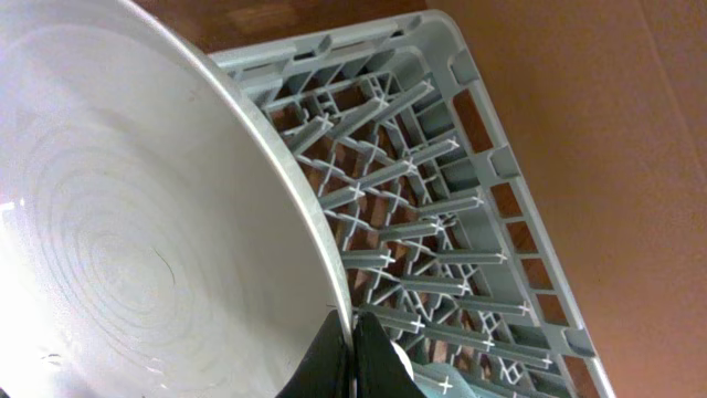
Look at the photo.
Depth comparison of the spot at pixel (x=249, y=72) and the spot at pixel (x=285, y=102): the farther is the spot at pixel (x=285, y=102).
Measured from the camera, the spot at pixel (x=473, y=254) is 353 mm away.
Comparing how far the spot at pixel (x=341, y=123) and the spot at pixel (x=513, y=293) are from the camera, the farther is the spot at pixel (x=513, y=293).
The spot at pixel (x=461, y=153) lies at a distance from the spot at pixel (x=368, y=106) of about 134 mm.
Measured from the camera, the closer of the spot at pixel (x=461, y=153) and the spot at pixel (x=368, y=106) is the spot at pixel (x=368, y=106).
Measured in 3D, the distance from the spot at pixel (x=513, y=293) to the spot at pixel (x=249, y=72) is 346 mm.
